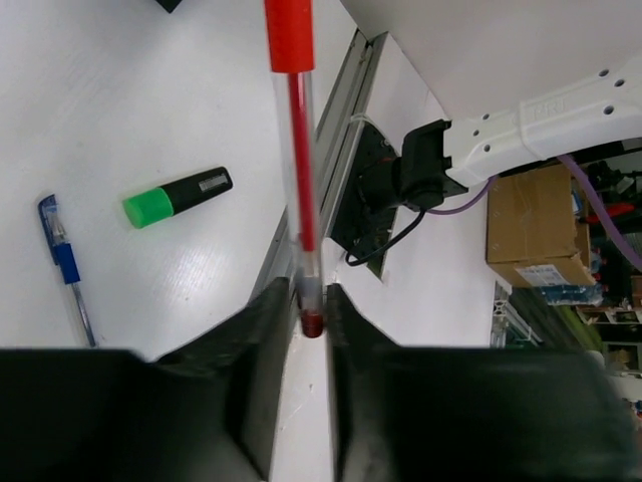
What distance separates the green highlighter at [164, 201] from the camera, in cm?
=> In this image, the depth of the green highlighter at [164, 201] is roughly 33.0cm.
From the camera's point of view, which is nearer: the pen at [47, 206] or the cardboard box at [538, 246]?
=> In the comparison between the pen at [47, 206] and the cardboard box at [538, 246], the closer to the camera is the pen.
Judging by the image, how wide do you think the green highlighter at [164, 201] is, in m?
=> The estimated width of the green highlighter at [164, 201] is 0.026m.
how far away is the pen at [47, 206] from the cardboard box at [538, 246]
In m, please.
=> The actual distance between the cardboard box at [538, 246] and the pen at [47, 206] is close to 0.776m.
